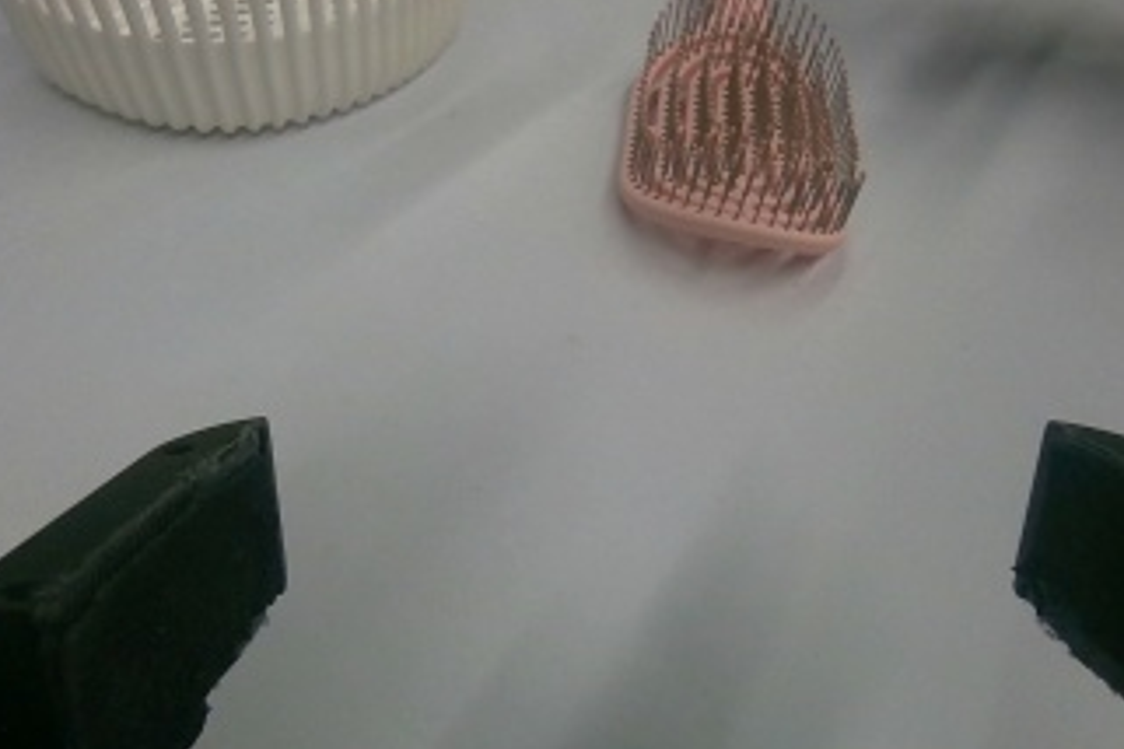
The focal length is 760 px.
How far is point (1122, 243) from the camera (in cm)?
26.5
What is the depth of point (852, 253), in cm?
24.1
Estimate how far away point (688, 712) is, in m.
0.15
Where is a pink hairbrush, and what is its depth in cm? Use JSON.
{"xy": [744, 176], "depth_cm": 23.5}
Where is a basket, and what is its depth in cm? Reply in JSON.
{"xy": [197, 54], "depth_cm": 20.7}
